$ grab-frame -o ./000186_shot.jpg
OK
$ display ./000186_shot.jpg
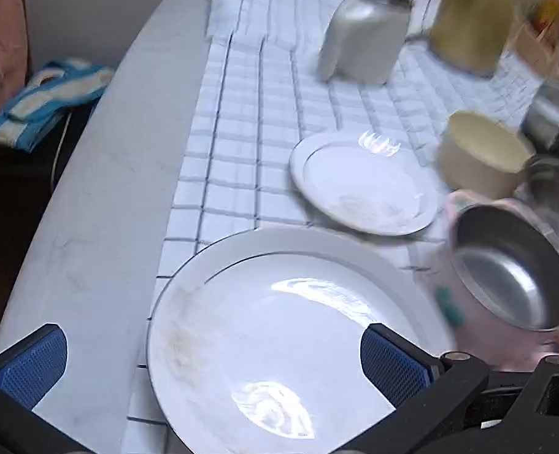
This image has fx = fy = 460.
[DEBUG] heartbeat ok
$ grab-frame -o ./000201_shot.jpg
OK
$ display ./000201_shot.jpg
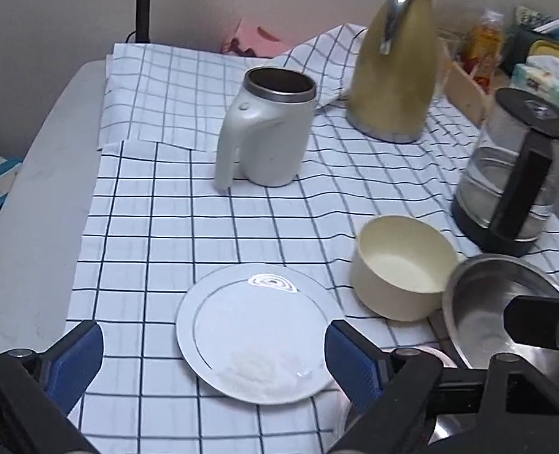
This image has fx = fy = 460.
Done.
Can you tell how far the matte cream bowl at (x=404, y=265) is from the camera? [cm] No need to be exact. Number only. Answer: 50
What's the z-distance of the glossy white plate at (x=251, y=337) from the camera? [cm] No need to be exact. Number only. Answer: 40
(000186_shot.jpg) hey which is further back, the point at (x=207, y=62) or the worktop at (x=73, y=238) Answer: point at (x=207, y=62)
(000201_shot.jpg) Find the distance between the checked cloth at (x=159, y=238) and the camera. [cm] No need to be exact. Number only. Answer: 48
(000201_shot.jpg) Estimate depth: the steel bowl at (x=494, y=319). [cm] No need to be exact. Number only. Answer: 45
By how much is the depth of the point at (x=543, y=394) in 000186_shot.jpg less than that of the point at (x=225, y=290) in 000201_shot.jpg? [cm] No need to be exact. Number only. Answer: 36
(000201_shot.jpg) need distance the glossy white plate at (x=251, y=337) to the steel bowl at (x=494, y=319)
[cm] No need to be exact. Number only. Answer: 26
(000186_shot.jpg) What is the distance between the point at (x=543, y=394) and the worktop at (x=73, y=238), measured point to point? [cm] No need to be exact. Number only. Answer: 34
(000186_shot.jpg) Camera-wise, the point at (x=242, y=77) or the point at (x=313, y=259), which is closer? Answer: point at (x=313, y=259)
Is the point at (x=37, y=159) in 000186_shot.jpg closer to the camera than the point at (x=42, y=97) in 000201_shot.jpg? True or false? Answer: True.
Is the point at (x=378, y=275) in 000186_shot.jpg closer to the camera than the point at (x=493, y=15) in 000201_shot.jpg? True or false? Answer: True.
